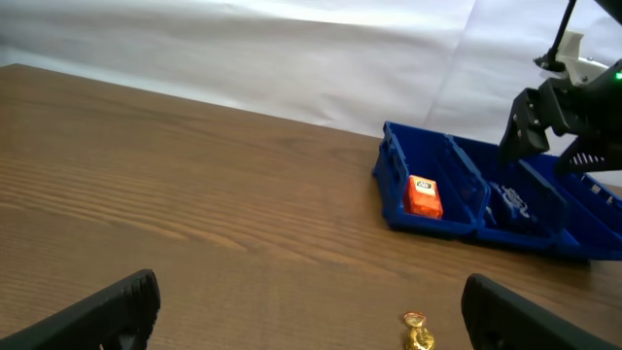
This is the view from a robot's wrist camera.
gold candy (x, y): [419, 332]
